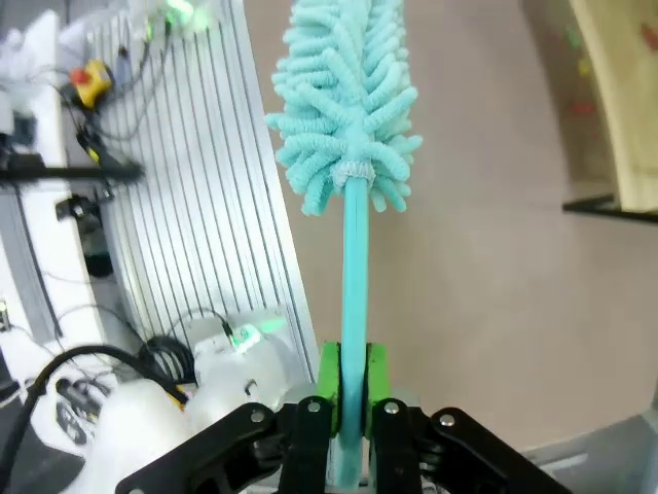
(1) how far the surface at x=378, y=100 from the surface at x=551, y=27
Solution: about 44.4cm
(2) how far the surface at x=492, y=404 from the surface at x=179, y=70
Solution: about 88.1cm
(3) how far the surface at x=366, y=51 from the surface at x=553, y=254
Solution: about 41.8cm
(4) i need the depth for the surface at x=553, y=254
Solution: about 43.6cm
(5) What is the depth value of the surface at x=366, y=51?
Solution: about 14.9cm
